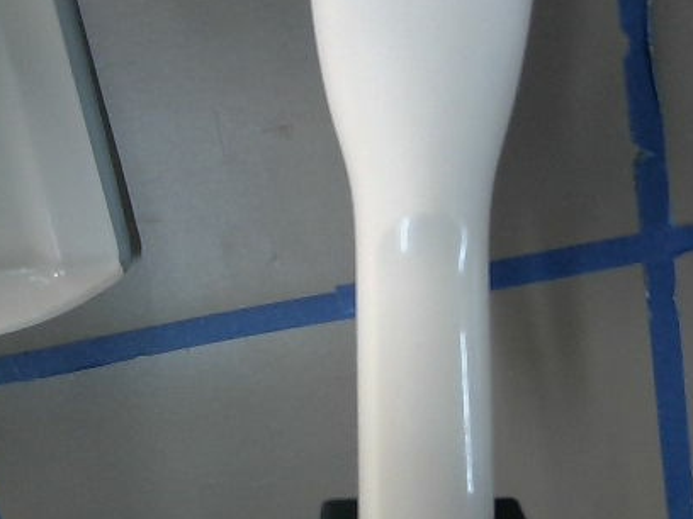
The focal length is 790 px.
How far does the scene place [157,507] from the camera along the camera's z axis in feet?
0.89

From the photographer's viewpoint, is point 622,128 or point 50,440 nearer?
point 622,128

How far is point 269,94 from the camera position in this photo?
9.16 inches

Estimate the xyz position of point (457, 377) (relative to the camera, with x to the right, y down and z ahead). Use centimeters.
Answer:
(2.0, 2.1, 13.8)

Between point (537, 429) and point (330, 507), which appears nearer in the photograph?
point (330, 507)

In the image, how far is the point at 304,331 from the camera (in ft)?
0.83

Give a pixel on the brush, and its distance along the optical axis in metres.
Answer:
(420, 195), 0.139 metres

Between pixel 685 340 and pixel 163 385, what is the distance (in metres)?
0.17

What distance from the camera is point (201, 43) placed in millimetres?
229

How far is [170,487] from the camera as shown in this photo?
0.27 m

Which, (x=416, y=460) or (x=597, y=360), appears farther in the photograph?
(x=597, y=360)

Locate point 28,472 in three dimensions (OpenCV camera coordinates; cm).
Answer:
(-10.8, 7.3, 26.9)

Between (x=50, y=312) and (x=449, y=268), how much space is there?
0.16m

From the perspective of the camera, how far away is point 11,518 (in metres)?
0.28

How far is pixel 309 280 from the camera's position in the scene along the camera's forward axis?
249mm

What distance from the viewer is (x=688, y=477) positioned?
267 millimetres

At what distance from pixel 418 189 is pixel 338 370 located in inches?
5.08

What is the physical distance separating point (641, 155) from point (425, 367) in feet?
0.44
